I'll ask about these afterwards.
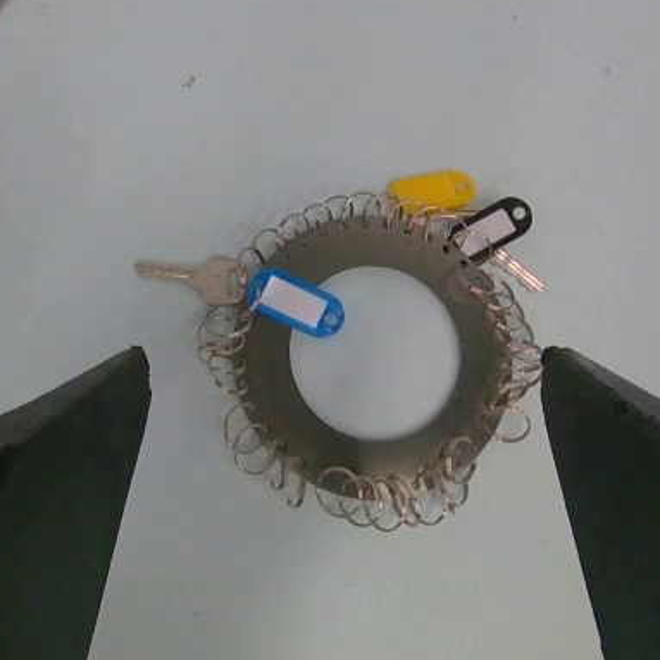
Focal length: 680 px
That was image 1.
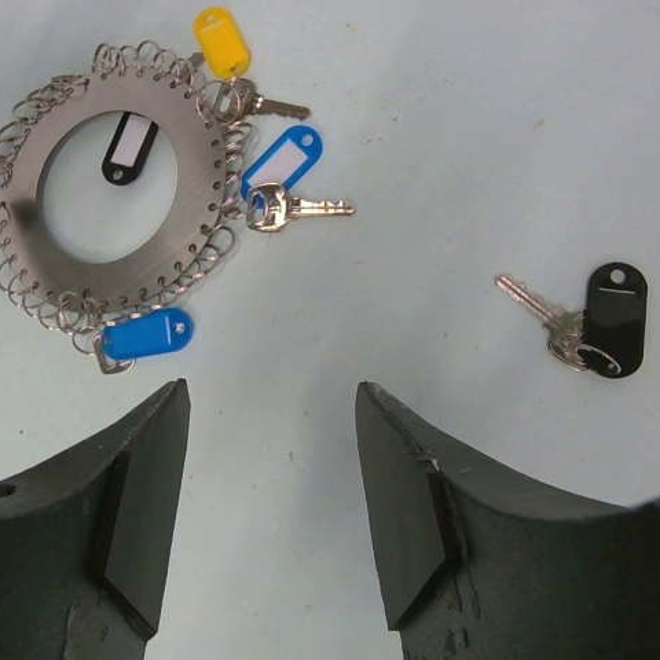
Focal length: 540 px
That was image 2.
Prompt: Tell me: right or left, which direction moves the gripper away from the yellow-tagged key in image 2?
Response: right

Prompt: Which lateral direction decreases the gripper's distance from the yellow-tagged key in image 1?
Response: right

